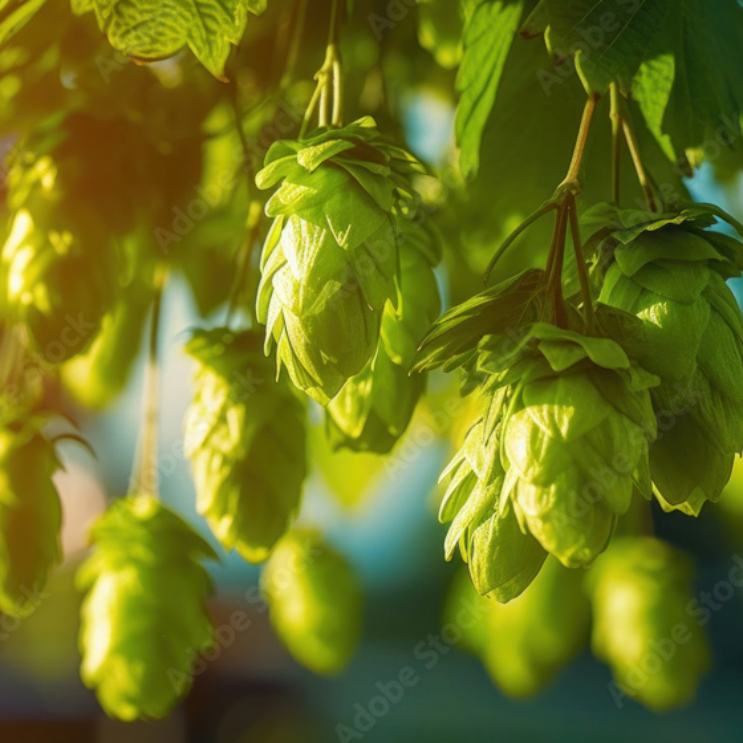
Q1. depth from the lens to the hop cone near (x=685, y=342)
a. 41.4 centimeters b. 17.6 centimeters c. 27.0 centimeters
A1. c. 27.0 centimeters

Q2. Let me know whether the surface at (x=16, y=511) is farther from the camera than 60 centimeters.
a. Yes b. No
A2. b. No

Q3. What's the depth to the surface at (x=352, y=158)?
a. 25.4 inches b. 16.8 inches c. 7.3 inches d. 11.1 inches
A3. d. 11.1 inches

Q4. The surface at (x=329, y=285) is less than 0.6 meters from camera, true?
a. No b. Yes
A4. b. Yes

